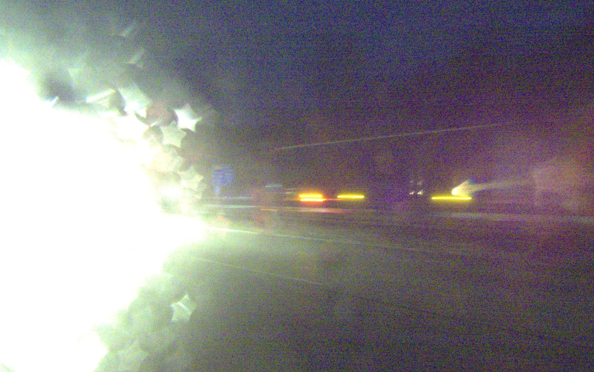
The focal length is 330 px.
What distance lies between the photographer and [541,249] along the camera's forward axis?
25.2ft

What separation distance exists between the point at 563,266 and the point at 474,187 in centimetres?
871

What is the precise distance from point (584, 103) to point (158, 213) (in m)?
29.1

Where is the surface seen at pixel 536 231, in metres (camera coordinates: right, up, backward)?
(5.51, -1.02, -7.83)

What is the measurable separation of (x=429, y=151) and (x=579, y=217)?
789 cm

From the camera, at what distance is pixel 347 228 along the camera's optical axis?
11170 mm

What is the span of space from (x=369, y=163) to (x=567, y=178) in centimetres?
838

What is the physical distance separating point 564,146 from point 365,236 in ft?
30.7

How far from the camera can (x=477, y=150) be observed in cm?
1517

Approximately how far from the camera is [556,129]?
13431mm

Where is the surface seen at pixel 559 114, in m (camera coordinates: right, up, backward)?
(10.19, 2.70, -13.27)

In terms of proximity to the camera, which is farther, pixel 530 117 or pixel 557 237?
pixel 530 117

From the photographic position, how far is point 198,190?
4401cm

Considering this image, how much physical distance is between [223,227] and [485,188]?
11627 millimetres

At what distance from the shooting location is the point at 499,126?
1464 cm

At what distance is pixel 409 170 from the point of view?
56.0 feet

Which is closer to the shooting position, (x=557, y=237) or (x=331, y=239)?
(x=557, y=237)

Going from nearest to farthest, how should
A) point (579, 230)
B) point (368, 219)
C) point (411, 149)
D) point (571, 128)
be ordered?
point (579, 230) < point (368, 219) < point (571, 128) < point (411, 149)

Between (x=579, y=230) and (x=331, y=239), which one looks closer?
(x=579, y=230)

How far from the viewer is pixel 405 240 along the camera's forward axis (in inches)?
371

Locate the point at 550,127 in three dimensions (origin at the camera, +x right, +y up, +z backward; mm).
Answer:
(10034, 2242, -13555)

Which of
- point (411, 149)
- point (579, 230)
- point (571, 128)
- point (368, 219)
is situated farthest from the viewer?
point (411, 149)

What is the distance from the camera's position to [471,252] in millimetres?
8075
